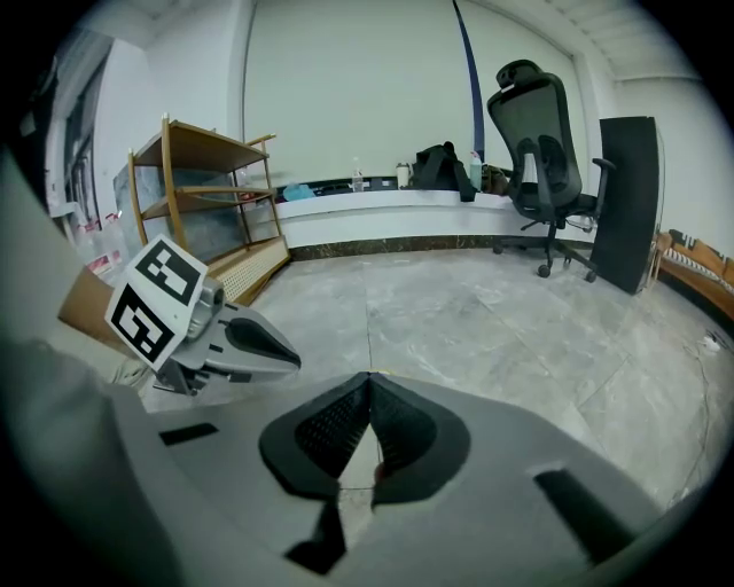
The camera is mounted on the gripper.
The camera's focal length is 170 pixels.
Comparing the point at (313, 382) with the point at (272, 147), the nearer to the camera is the point at (313, 382).
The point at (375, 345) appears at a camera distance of 41.5 cm.
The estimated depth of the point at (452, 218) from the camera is 104.9 cm.
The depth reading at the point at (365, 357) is 38.5 cm.
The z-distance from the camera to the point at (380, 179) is 111.3 cm.
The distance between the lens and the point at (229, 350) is 13.3 cm.
